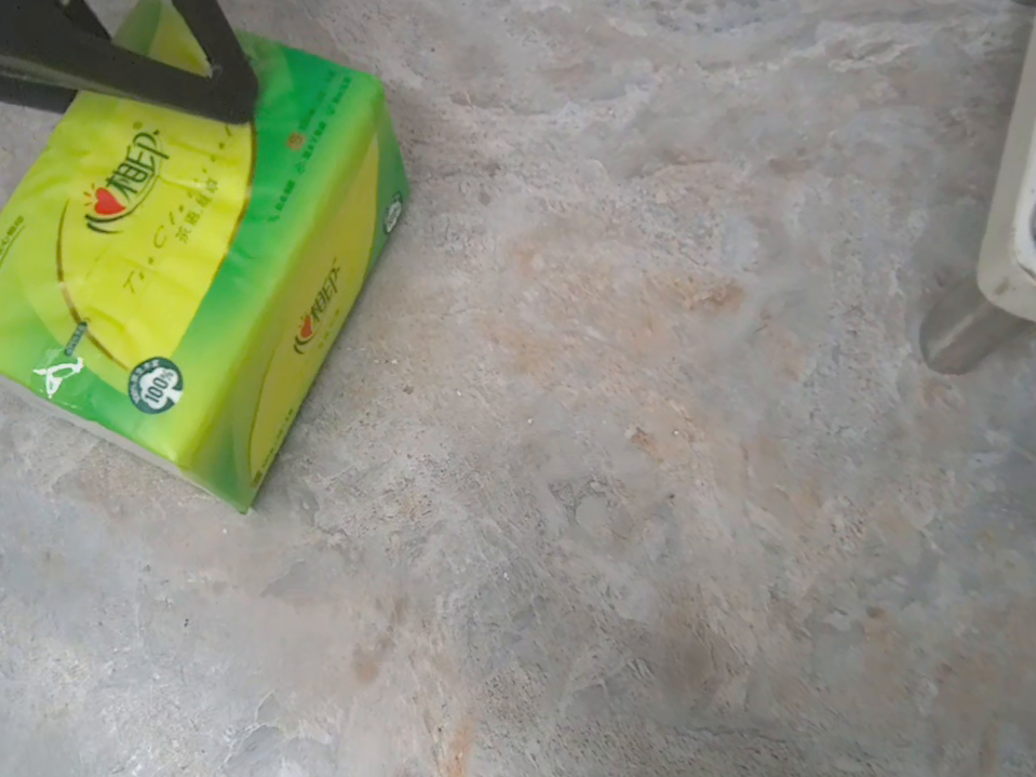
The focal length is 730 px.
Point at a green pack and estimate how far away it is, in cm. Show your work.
Position in the image: (157, 287)
Endpoints: (86, 421), (290, 49)
Apparent span = √((290 − 86)² + (421 − 49)²) = 424 px
Physical span ≈ 13.0 cm
Distance from the camera = focal length × physical span / apparent span = 730 × 13.0 / 424 = 22.4 cm
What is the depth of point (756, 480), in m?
0.260
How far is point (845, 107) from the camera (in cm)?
30.0
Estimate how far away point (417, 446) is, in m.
0.272
